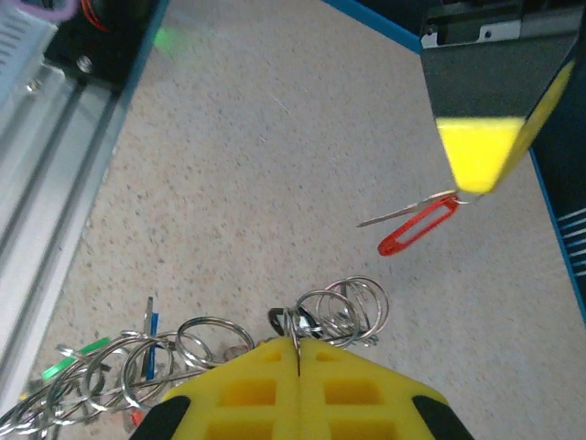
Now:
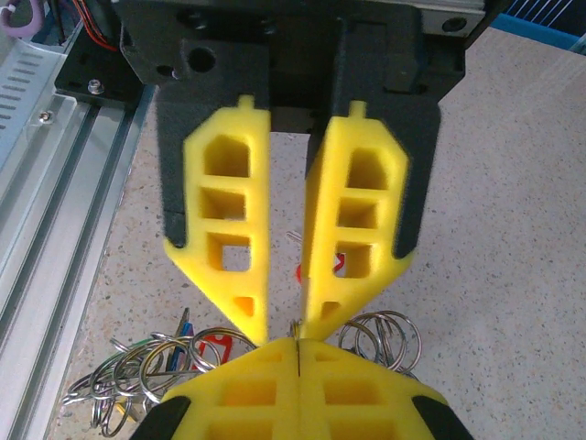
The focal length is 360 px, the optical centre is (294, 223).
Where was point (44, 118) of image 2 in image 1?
[31, 87]
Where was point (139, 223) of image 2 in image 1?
[121, 200]
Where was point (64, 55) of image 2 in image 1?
[54, 26]
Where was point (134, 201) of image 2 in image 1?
[117, 179]
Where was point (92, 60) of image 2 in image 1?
[83, 37]
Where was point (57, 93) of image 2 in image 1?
[44, 63]
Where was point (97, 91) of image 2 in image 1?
[86, 68]
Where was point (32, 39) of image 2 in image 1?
[18, 3]
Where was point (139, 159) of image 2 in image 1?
[124, 140]
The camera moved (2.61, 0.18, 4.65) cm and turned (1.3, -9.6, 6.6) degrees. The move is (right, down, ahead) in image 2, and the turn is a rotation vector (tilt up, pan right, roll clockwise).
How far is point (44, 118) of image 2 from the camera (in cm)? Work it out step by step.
Match in image 1: (31, 87)
Lens distortion: small
Corrected for the turn = (31, 87) rotated by (-1.3, 9.6, -6.6) degrees = (104, 134)
Parallax in x = 104 − 44 = 60 px
Pixels from centre = 104 − 294 = -190 px
Depth = (focal length × move right − pixels from centre × move ahead) / parallax = (360 × 2.61 − (-190) × 4.65) / 60 = (939.6 − (-883.5)) / 60 = 1823.1 / 60 = 30.4 cm
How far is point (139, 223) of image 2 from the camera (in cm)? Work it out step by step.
Match in image 1: (121, 200)
Lens distortion: small
Corrected for the turn = (121, 200) rotated by (-1.3, 9.6, -6.6) degrees = (189, 225)
Parallax in x = 189 − 139 = 50 px
Pixels from centre = 189 − 294 = -105 px
Depth = (focal length × move right − pixels from centre × move ahead) / parallax = (360 × 2.61 − (-105) × 4.65) / 50 = (939.6 − (-488.25)) / 50 = 1427.85 / 50 = 28.6 cm
